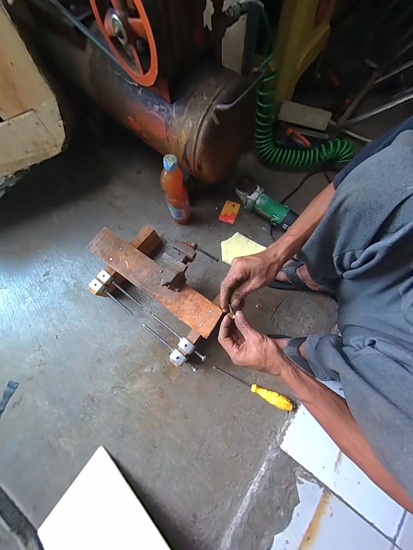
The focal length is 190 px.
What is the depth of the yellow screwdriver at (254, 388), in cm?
52.0
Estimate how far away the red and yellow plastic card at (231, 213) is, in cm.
66.8
